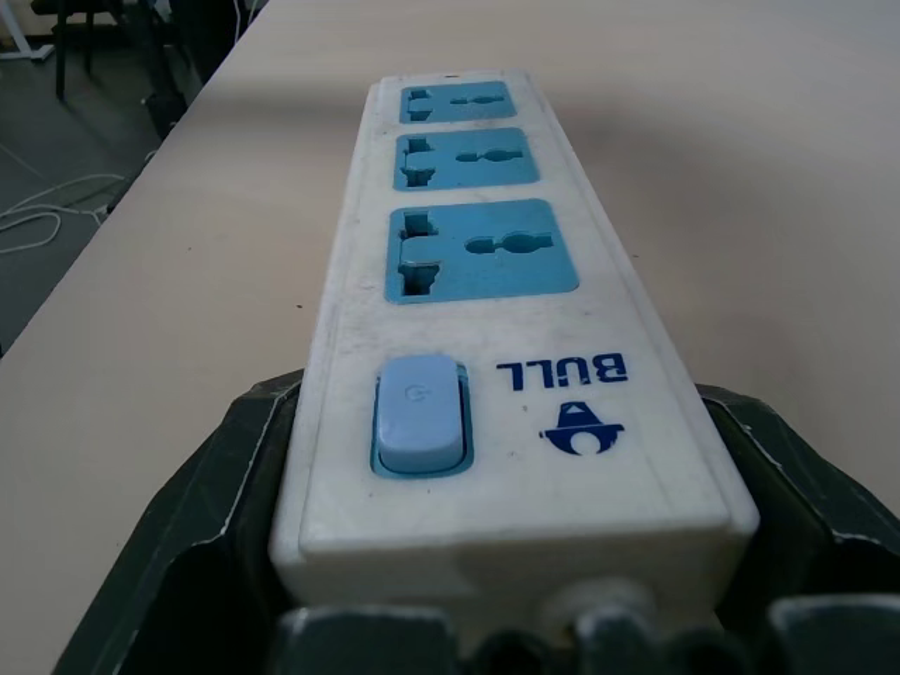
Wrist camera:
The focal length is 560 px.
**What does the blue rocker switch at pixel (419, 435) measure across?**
1.0cm

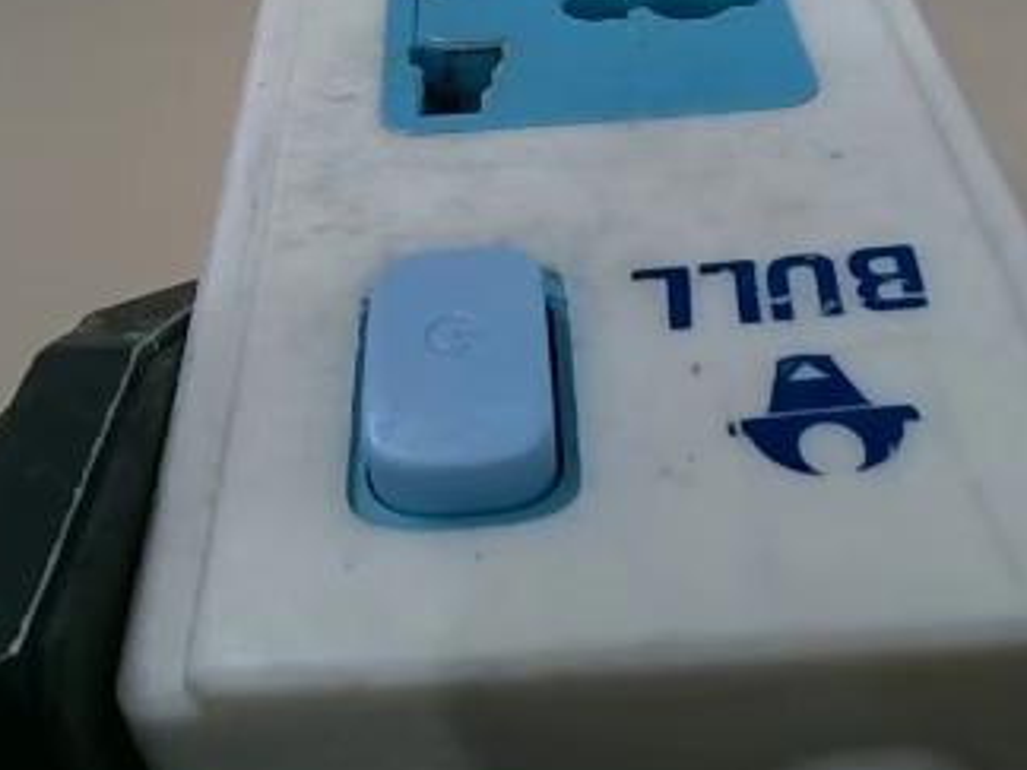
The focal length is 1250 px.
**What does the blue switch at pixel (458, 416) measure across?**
1.0cm

